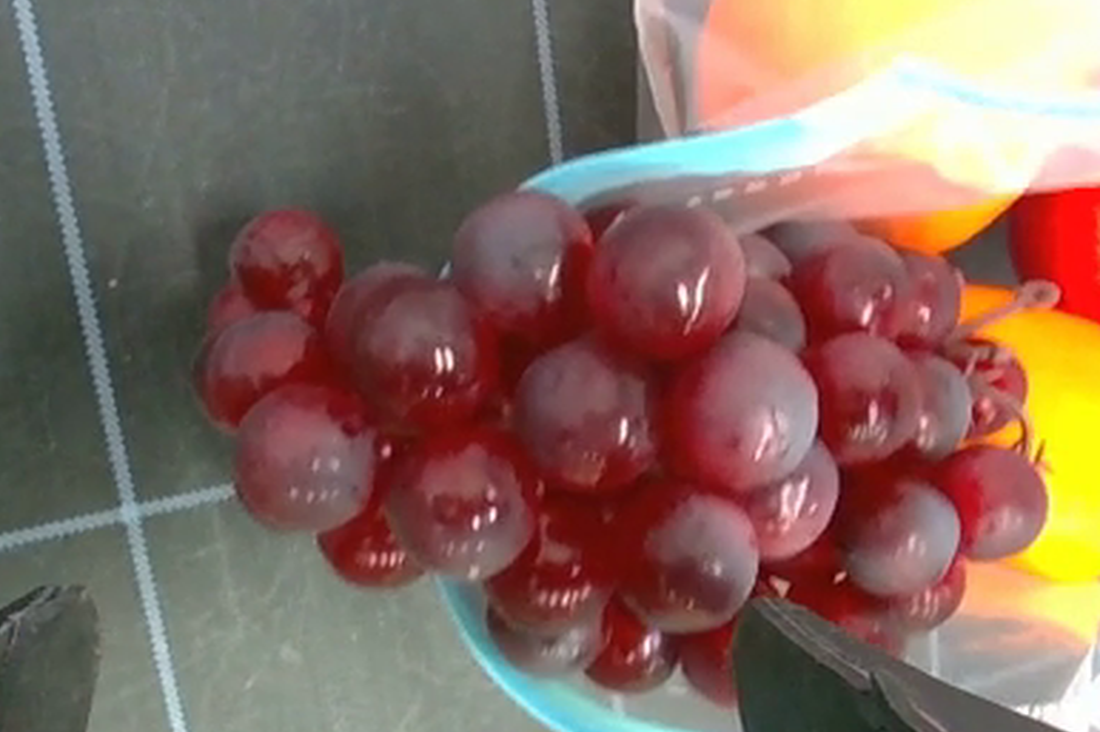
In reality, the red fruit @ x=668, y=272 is 2.0 centimeters wide.
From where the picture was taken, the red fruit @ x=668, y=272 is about 14.3 centimeters away.
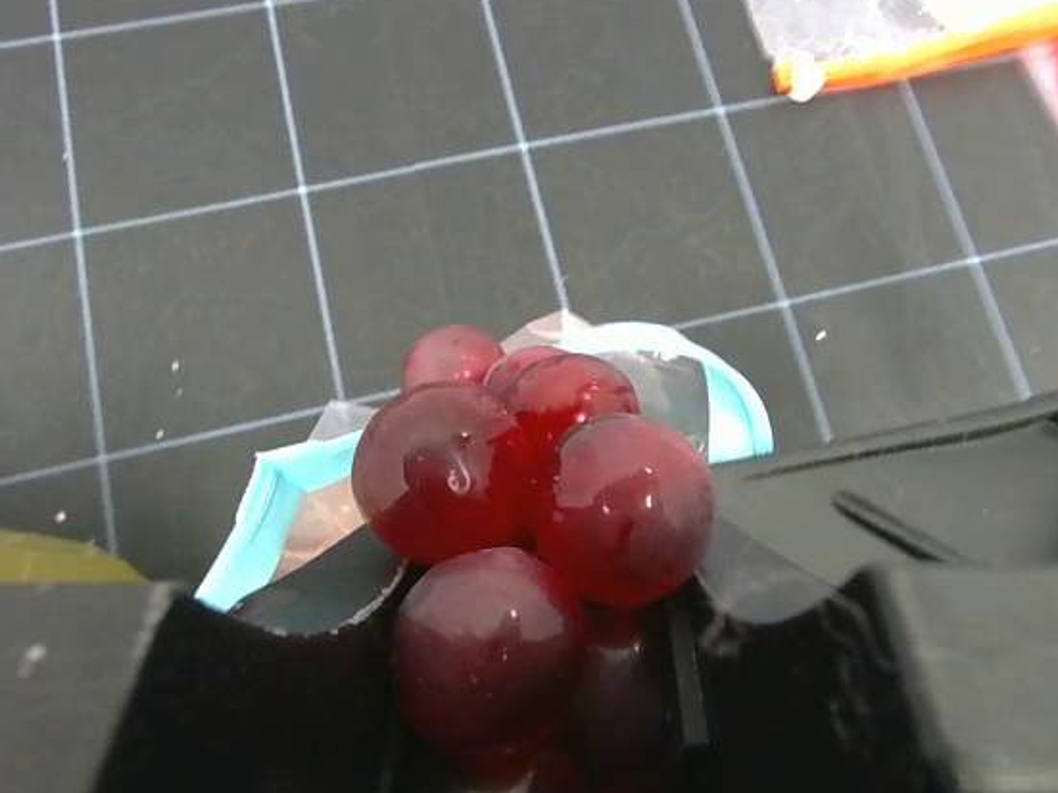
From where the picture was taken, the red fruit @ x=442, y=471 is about 7.9 centimeters away.
